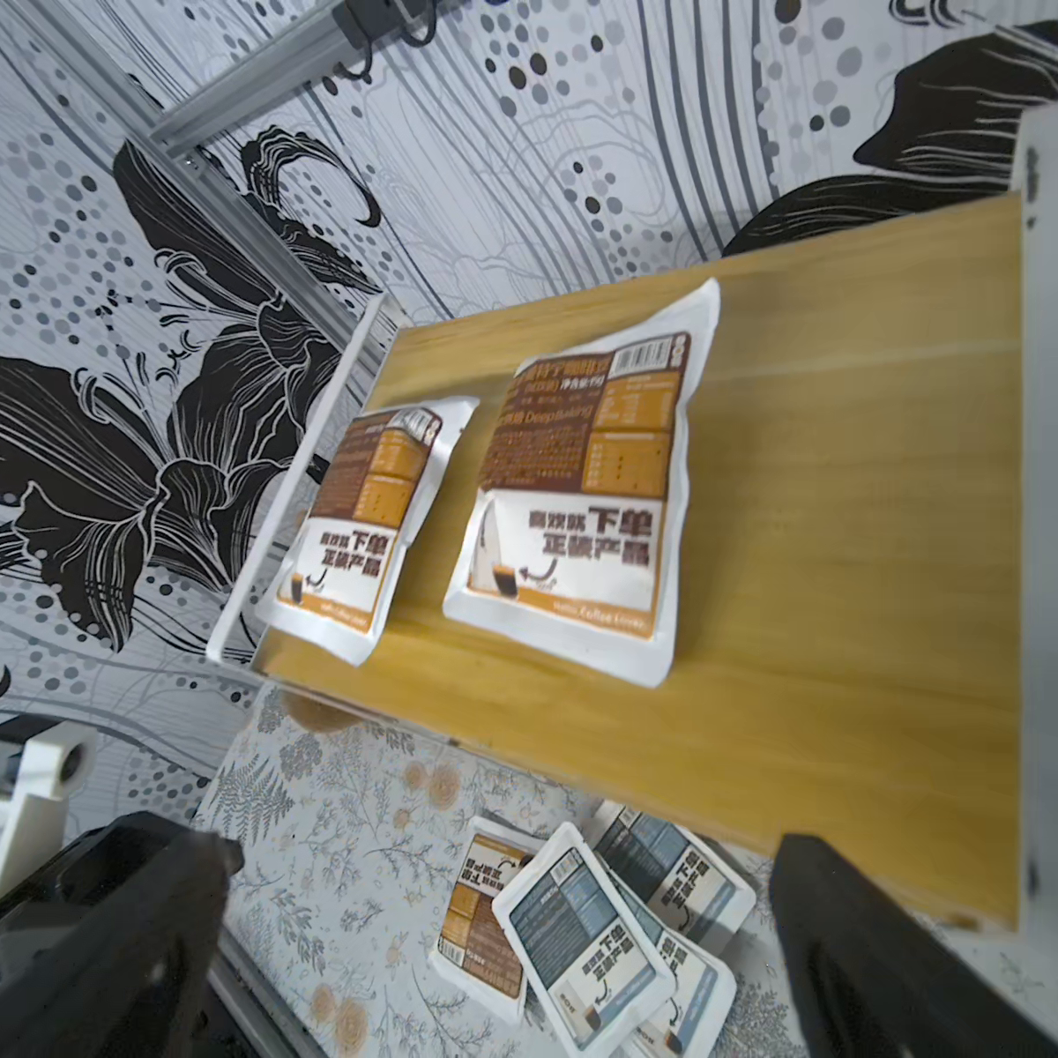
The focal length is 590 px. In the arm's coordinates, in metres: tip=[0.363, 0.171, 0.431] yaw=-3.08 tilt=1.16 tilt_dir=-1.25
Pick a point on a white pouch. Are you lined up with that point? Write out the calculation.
White pouch: at (332, 589)
Where the gripper would land, going straight down: (661, 913)
Offset right in the picture ~ -0.115 m
Offset up in the picture ~ 0.110 m
Picture right, in the arm's axes = (cos(yaw), sin(yaw)) = (cos(-3.08), sin(-3.08)) = (-0.998, -0.062)
Picture up, in the arm's axes = (-sin(yaw), cos(yaw)) = (0.062, -0.998)
Move = offset right * picture right + offset up * picture up = -0.115 * (-0.998, -0.062) + 0.110 * (0.062, -0.998) = (0.122, -0.103) m
Target = tip + move = (0.363, 0.171) + (0.122, -0.103) = (0.485, 0.068) m
Length of the move = sqrt(0.122**2 + (-0.103)**2) = 0.160 m
Lined up (within 0.02 m)? 0.160 >= 0.02, so no
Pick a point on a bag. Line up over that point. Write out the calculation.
Bag: at (573, 534)
Where the gripper would land, going straight down: (661, 913)
Offset right in the picture ~ -0.006 m
Offset up in the picture ~ 0.098 m
Picture right, in the arm's axes = (cos(yaw), sin(yaw)) = (cos(-3.08), sin(-3.08)) = (-0.998, -0.062)
Picture up, in the arm's axes = (-sin(yaw), cos(yaw)) = (0.062, -0.998)
Move = offset right * picture right + offset up * picture up = -0.006 * (-0.998, -0.062) + 0.098 * (0.062, -0.998) = (0.012, -0.097) m
Target = tip + move = (0.363, 0.171) + (0.012, -0.097) = (0.375, 0.074) m
Length of the move = sqrt(0.012**2 + (-0.097)**2) = 0.098 m
Already lined up (within 0.02 m)? 0.098 >= 0.02, so no
